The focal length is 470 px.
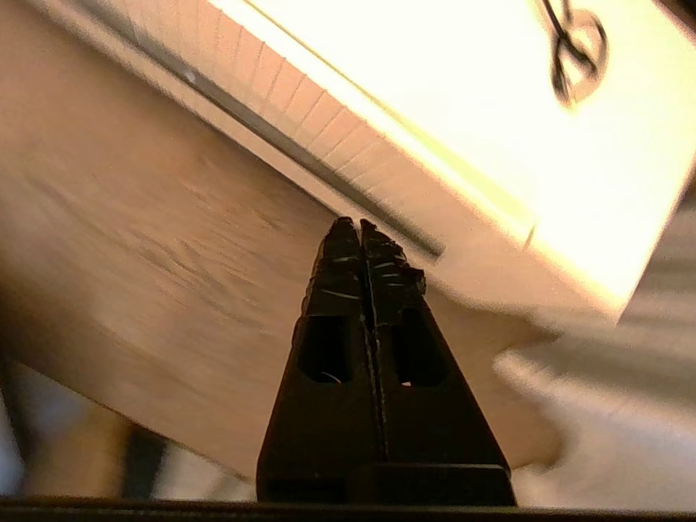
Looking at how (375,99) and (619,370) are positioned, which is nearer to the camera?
(375,99)

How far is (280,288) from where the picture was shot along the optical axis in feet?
2.670

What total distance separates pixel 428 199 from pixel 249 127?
0.780 ft

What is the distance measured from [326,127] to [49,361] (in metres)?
0.579

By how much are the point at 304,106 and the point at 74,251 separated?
498mm

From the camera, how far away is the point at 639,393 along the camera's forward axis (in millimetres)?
690

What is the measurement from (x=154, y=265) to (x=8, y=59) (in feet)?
1.318

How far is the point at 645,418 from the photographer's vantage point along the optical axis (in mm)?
704

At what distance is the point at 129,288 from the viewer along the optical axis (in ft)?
2.413

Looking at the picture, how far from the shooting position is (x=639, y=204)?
501 mm

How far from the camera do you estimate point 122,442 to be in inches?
28.07

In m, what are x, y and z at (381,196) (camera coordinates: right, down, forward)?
(0.037, -0.074, 0.537)

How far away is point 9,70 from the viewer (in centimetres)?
70.1

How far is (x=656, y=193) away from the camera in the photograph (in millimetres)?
510

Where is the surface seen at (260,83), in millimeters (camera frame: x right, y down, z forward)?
(-85, -173, 447)

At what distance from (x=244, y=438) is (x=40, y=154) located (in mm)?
573

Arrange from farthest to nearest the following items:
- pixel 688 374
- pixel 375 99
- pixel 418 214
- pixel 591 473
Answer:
1. pixel 591 473
2. pixel 688 374
3. pixel 418 214
4. pixel 375 99

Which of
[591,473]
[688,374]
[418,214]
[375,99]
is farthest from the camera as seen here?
[591,473]

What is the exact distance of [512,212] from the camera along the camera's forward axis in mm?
454

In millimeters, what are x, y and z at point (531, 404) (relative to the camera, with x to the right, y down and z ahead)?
(361, 286, 947)

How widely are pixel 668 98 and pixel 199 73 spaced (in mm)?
504

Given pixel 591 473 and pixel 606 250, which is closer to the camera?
pixel 606 250

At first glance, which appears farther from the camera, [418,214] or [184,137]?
[184,137]
